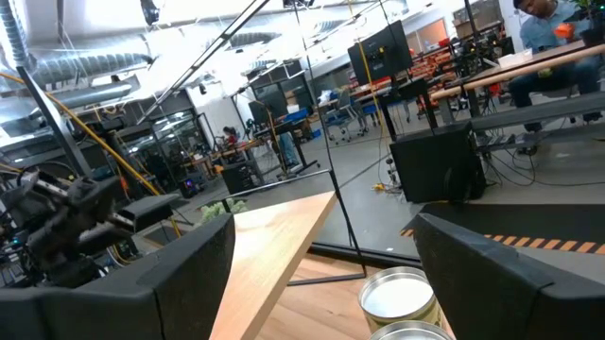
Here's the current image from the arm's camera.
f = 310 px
Measured from the camera, the closer of pixel [508, 209] and pixel [275, 174] is pixel [508, 209].
Between pixel [408, 114] and pixel [74, 167], the one closer to the camera is pixel [74, 167].
In the comparison between pixel [188, 77] and pixel [474, 123], the closer to the camera is pixel [474, 123].
By my estimate, pixel [337, 66] is 4.9 m from the camera.
